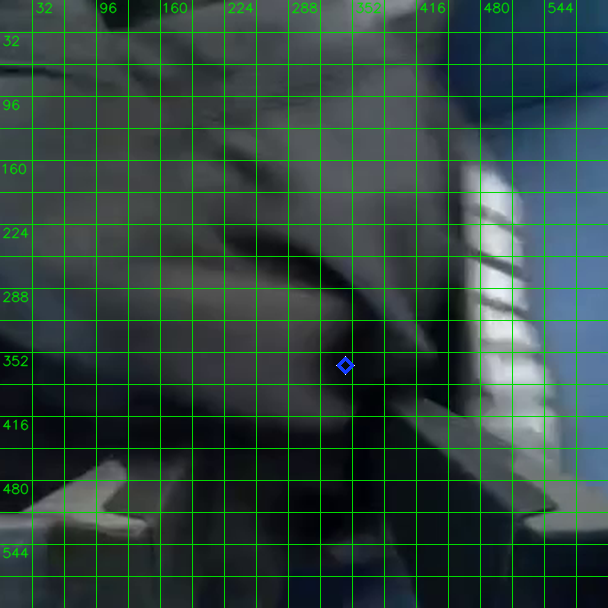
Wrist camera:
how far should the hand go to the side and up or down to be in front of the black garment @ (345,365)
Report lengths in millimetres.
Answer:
8 mm to the right, 15 mm up
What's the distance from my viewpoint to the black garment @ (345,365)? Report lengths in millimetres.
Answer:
92 mm
